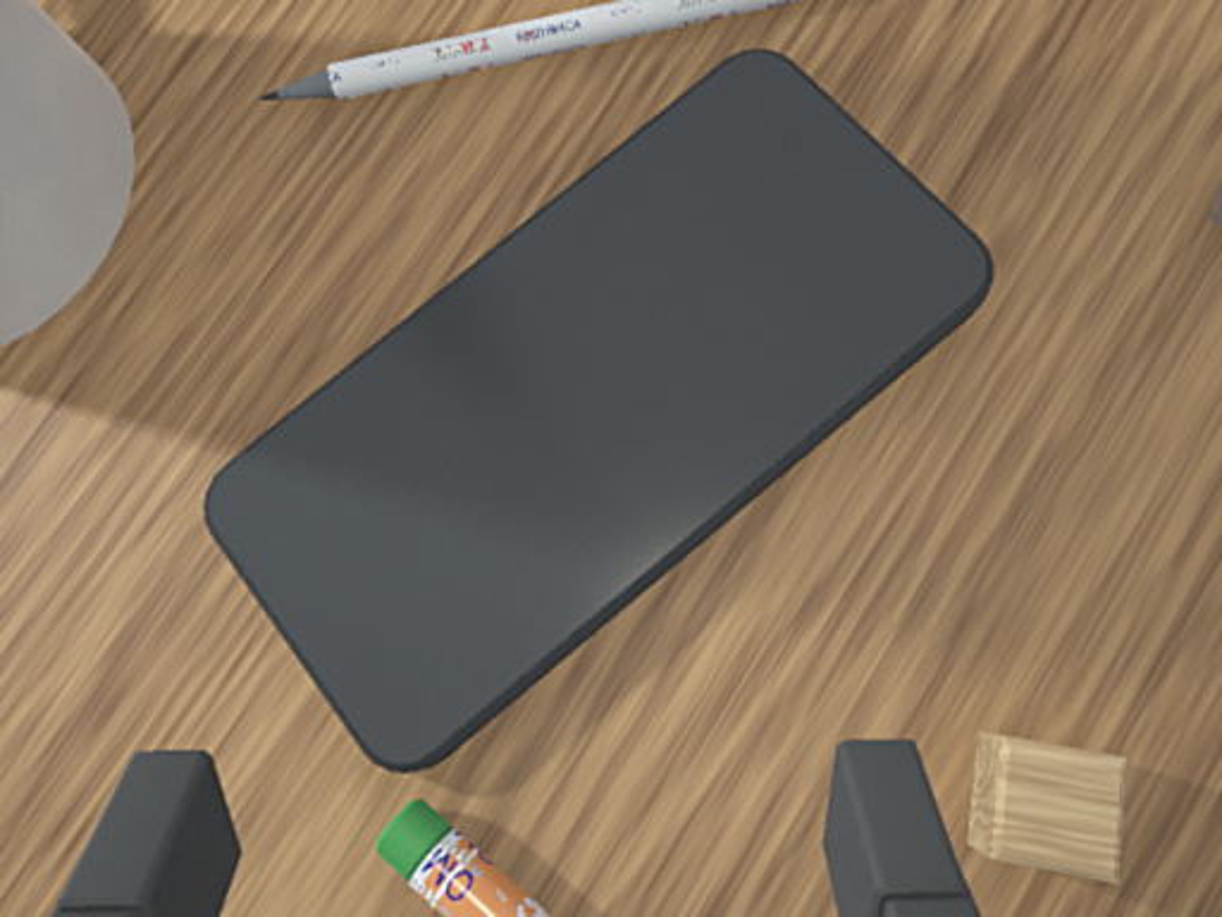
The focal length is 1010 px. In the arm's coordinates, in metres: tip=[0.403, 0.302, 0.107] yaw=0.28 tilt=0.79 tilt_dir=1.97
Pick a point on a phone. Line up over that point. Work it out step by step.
Phone: pixel (590, 404)
Spot straight below the gripper: (611, 758)
Offset right in the image ≈ -0.002 m
Offset up in the image ≈ 0.069 m
Image right, in the arm's axes = (cos(yaw), sin(yaw)) = (cos(0.28), sin(0.28)) = (0.961, 0.276)
Image up, in the arm's axes = (-sin(yaw), cos(yaw)) = (-0.276, 0.961)
Move = offset right × image right + offset up × image up = -0.002 × (0.961, 0.276) + 0.069 × (-0.276, 0.961) = (-0.021, 0.066) m
Target = tip + move = (0.403, 0.302) + (-0.021, 0.066) = (0.382, 0.368) m
Length of the move = √((-0.021)² + 0.066²) = 0.069 m
Lined up already (within 0.02 m)? 0.069 ≥ 0.02, so no
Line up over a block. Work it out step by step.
Block: pixel (1048, 805)
Spot straight below the gripper: (611, 758)
Offset right in the image ≈ 0.074 m
Offset up in the image ≈ -0.007 m
Image right, in the arm's axes = (cos(yaw), sin(yaw)) = (cos(0.28), sin(0.28)) = (0.961, 0.276)
Image up, in the arm's axes = (-sin(yaw), cos(yaw)) = (-0.276, 0.961)
Move = offset right × image right + offset up × image up = 0.074 × (0.961, 0.276) + (-0.007) × (-0.276, 0.961) = (0.073, 0.014) m
Target = tip + move = (0.403, 0.302) + (0.073, 0.014) = (0.476, 0.316) m
Length of the move = √(0.073² + 0.014²) = 0.074 m
Lined up already (within 0.02 m)? 0.074 ≥ 0.02, so no
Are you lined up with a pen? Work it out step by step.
Pen: pixel (509, 46)
Spot straight below the gripper: (611, 758)
Offset right in the image ≈ -0.019 m
Offset up in the image ≈ 0.153 m
Image right, in the arm's axes = (cos(yaw), sin(yaw)) = (cos(0.28), sin(0.28)) = (0.961, 0.276)
Image up, in the arm's axes = (-sin(yaw), cos(yaw)) = (-0.276, 0.961)
Move = offset right × image right + offset up × image up = -0.019 × (0.961, 0.276) + 0.153 × (-0.276, 0.961) = (-0.060, 0.142) m
Target = tip + move = (0.403, 0.302) + (-0.060, 0.142) = (0.343, 0.444) m
Length of the move = √((-0.060)² + 0.142²) = 0.154 m
Lined up (within 0.02 m)? 0.154 ≥ 0.02, so no
